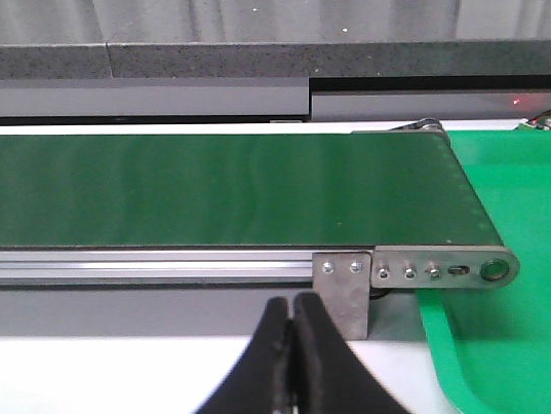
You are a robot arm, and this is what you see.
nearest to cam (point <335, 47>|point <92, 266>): Point <92, 266>.
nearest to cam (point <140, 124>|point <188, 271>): Point <188, 271>.
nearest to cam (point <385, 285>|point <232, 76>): Point <385, 285>.
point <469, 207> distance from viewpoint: 0.312 m.
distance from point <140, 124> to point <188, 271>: 0.353 m.
